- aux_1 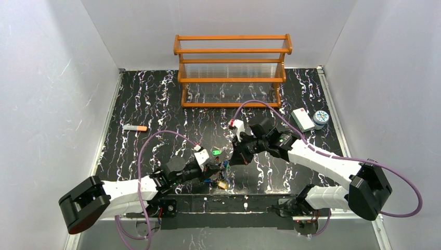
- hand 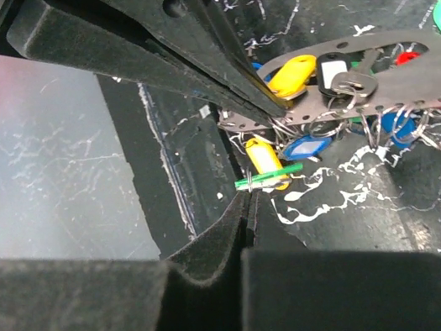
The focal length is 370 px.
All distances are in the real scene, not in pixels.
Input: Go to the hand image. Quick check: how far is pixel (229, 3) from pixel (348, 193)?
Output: 0.181 metres.
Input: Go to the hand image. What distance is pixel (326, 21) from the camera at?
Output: 0.246 metres.
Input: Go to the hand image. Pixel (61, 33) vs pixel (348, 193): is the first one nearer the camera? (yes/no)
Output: Yes.
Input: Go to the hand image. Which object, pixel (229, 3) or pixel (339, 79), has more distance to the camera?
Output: Pixel (229, 3).
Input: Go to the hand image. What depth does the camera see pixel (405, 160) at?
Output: 0.221 metres.
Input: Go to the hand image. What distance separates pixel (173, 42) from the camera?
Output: 0.156 metres.
